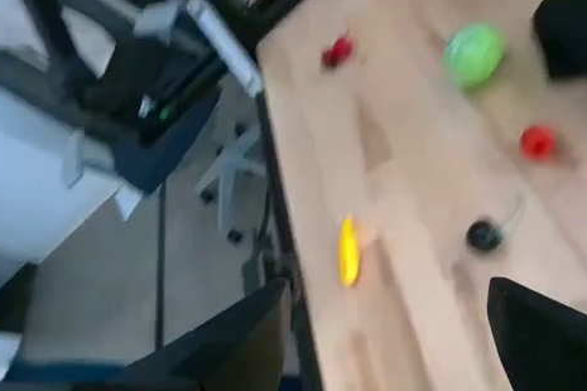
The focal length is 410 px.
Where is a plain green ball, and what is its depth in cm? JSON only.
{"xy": [475, 48], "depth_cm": 33.3}
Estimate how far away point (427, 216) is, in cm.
34.6
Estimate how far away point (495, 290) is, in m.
0.101
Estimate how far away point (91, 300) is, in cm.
264.3
